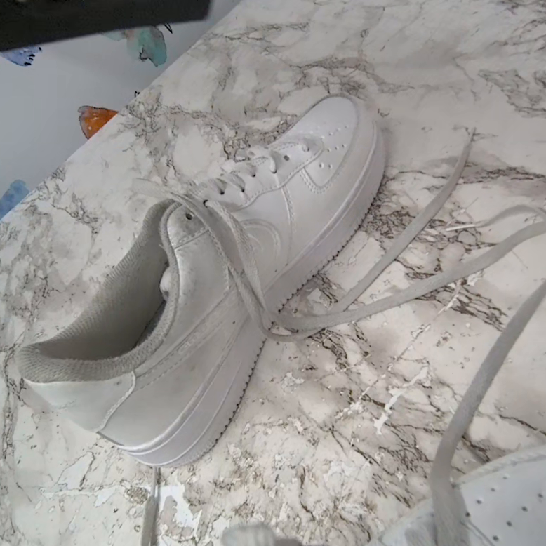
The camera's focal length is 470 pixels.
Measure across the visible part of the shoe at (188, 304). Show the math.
Actual span ≈ 26.3 cm
Endpoints: (91, 430), (348, 98)
Span in the image = √((348 - 91)² + (430 - 98)²) = 420 px
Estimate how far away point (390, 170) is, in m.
0.358
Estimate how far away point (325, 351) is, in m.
0.300
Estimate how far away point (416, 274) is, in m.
0.301
